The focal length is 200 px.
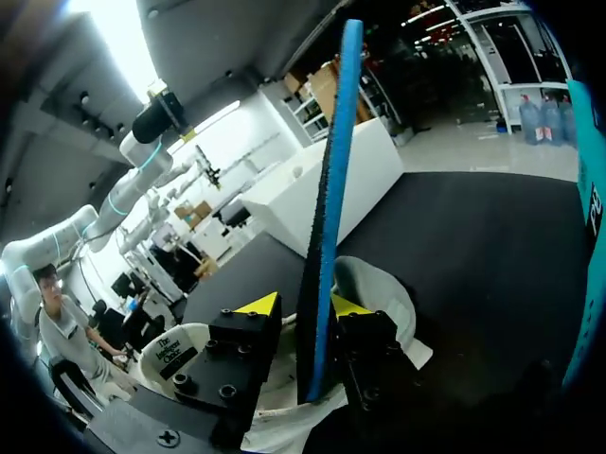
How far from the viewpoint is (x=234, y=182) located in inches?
154.99

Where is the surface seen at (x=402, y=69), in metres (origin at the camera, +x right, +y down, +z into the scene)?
(1.929, -2.968, 2.682)

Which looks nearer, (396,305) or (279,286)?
(396,305)

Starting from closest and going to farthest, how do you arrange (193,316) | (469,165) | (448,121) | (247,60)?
(193,316), (469,165), (448,121), (247,60)

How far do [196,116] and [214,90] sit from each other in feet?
2.603

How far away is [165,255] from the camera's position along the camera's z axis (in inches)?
133.90

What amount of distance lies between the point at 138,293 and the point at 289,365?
2321mm

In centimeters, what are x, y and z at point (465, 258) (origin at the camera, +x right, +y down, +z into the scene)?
(19.2, 4.3, 17.8)

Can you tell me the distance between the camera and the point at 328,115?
322.3cm

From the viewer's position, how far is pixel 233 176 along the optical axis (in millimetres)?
3898

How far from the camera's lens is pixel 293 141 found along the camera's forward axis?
15.235ft

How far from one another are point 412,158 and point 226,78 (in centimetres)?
448.6

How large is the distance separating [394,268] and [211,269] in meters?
2.815

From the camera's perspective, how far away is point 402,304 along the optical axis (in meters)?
0.128

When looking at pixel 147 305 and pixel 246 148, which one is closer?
pixel 147 305

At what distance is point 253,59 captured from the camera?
3529mm

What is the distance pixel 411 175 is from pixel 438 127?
10.587ft

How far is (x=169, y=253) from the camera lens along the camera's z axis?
3505 millimetres

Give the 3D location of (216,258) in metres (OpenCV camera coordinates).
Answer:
(-1.611, 0.671, 3.428)

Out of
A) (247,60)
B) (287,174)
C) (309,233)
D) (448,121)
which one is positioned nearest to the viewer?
(309,233)

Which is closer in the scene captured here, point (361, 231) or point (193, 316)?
point (361, 231)

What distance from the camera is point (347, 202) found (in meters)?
0.355

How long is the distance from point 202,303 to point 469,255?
62.5 centimetres
